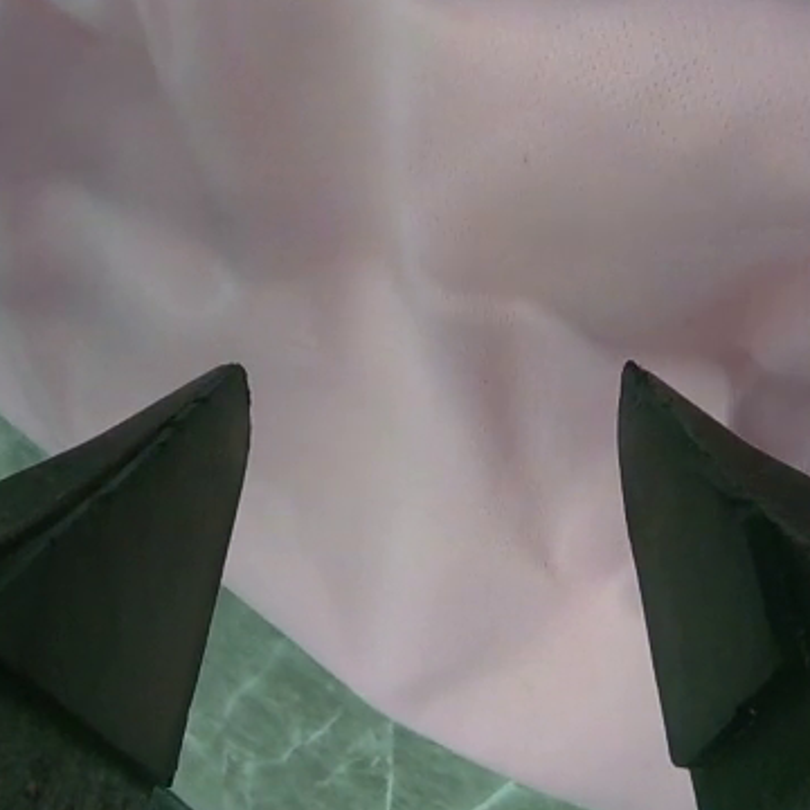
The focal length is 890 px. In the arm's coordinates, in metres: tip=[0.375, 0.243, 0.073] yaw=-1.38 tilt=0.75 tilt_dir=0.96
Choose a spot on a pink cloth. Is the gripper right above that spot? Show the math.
Pink cloth: at (426, 147)
Where the gripper would land: (521, 324)
Gap right in the image ≈ -0.018 m
Gap up in the image ≈ 0.034 m
Image right, in the arm's axes = (cos(yaw), sin(yaw)) = (cos(-1.38), sin(-1.38)) = (0.190, -0.982)
Image up, in the arm's axes = (-sin(yaw), cos(yaw)) = (0.982, 0.190)
Move = gap right × image right + gap up × image up = -0.018 × (0.190, -0.982) + 0.034 × (0.982, 0.190) = (0.030, 0.024) m
Goal = tip + move = (0.375, 0.243) + (0.030, 0.024) = (0.405, 0.267) m
Length of the move = √(0.030² + 0.024²) = 0.038 m
Lined up (within 0.02 m)? 0.038 ≥ 0.02, so no
